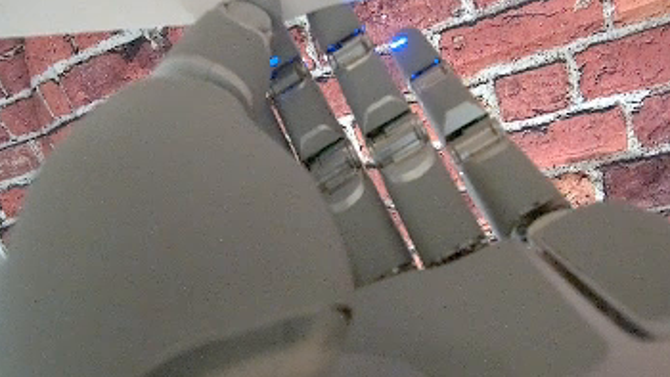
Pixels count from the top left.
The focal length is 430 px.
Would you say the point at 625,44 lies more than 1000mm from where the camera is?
No
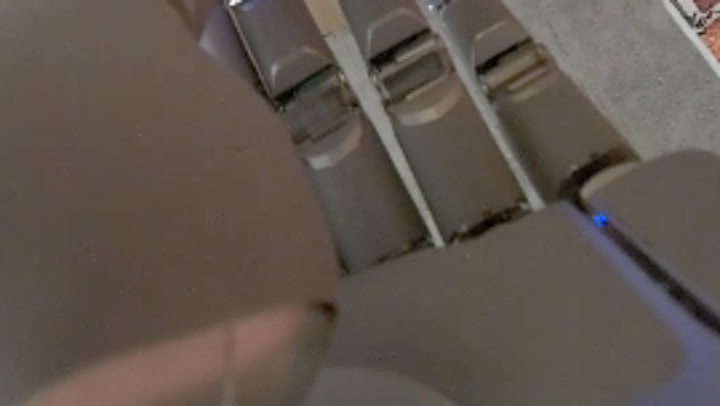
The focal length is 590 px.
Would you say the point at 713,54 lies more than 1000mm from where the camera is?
No
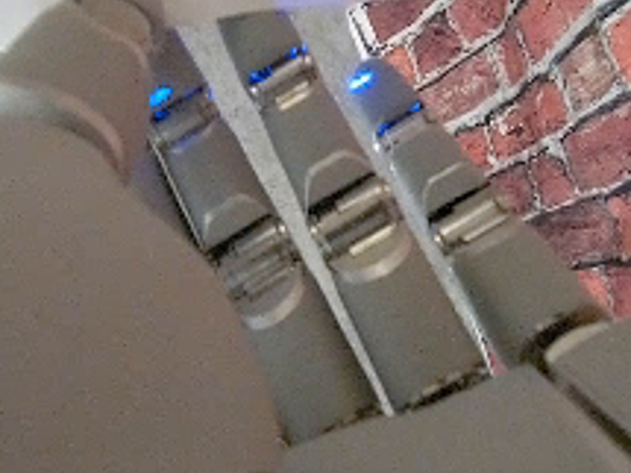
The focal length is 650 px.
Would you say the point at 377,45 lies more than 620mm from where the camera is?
Yes
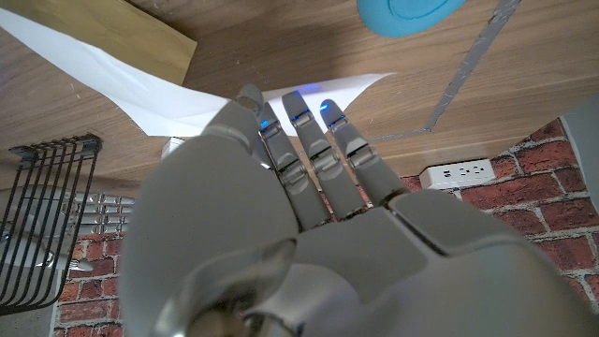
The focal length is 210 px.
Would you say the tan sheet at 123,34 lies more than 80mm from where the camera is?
Yes
